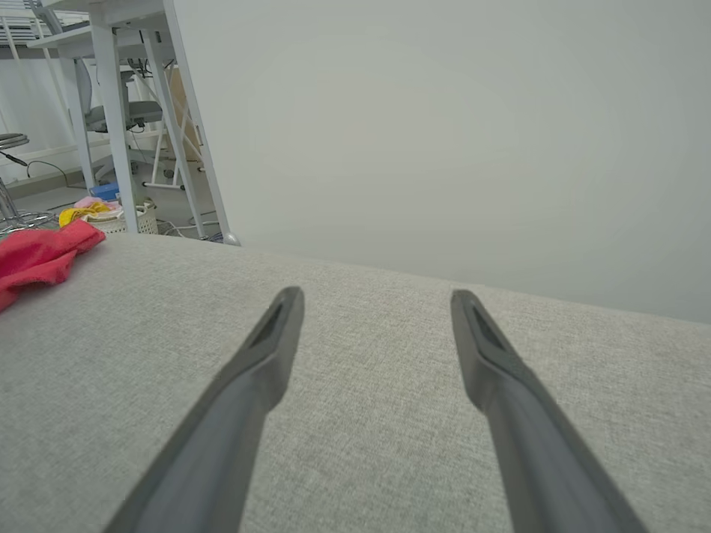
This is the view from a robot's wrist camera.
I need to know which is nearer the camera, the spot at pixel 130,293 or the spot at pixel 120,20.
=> The spot at pixel 130,293.
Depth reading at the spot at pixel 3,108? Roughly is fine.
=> Roughly 92 inches.
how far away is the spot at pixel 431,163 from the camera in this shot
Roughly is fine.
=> Roughly 19 inches.
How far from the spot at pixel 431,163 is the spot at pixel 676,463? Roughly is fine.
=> Roughly 16 inches.
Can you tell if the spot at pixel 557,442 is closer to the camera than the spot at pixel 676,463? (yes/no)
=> Yes.
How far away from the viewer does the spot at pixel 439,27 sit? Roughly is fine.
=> Roughly 16 inches.
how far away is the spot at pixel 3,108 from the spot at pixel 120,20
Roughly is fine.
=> Roughly 91 inches.
